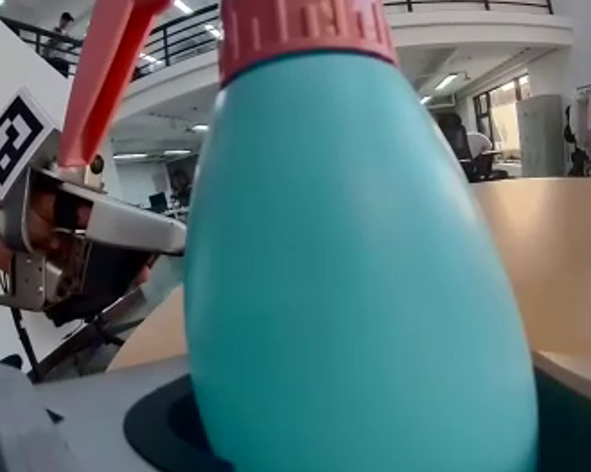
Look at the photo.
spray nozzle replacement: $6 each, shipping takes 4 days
Q1. i need the depth for the point at 155,198
Report lengths in metres.
A1. ~7.50 metres

Q2. which is deeper the point at 435,45 or the pink collar seen at 302,24
A2. The point at 435,45

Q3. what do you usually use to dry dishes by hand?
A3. A dish towel

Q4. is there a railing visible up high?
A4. Yes, along the upper level.

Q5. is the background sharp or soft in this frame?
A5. It's a bit soft, with fine detail smeared in the office behind.

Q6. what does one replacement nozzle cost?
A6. $6

Q7. Which one is more distant from the lens: the point at 173,103 or the point at 555,320?
A7. The point at 173,103

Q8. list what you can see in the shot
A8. A teal bottle with a red top, part of a metal gripper, a black and white marker, a wooden table, office chairs, a railing and windows.

